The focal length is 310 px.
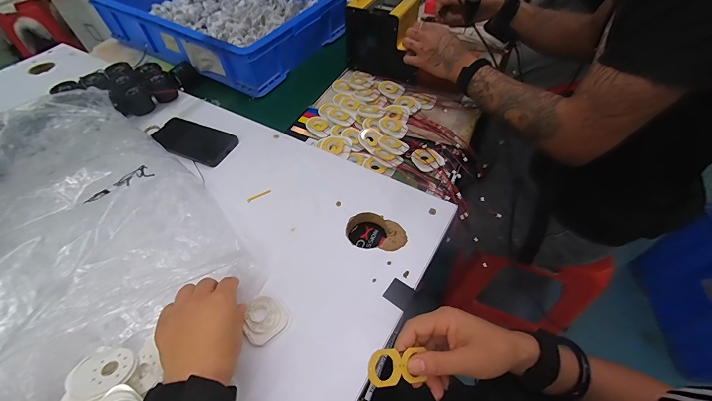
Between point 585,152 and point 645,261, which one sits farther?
point 645,261

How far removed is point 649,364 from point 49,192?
1589 mm

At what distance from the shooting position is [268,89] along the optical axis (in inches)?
29.63

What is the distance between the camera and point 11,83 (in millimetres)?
776

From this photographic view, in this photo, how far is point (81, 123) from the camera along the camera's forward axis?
21.24 inches

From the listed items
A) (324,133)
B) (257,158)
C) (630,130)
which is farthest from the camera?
(324,133)

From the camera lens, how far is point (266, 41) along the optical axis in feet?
2.280

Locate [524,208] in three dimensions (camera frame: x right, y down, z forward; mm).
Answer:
(360, 16, 659)

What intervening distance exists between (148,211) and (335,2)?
0.740m

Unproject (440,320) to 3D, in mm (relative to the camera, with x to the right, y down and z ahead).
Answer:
(86, 121, 313)

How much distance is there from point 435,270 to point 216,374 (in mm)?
858

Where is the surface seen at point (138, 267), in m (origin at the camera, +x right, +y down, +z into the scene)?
(-0.254, 0.079, 0.361)

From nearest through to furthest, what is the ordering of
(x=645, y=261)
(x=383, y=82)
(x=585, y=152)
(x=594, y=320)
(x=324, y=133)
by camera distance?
(x=585, y=152) → (x=324, y=133) → (x=383, y=82) → (x=645, y=261) → (x=594, y=320)

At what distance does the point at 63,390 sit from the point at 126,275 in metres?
0.127

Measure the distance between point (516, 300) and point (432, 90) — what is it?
69.2 cm

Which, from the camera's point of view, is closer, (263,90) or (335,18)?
(263,90)

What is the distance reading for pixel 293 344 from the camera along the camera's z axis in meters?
0.362

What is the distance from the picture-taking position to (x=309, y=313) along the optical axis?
38.4 cm

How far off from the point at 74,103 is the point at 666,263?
1.530 meters

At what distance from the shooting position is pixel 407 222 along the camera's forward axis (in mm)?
460

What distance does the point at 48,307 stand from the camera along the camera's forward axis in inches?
12.11

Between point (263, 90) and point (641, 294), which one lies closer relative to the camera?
point (263, 90)

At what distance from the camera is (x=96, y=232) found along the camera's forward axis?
36.4 centimetres
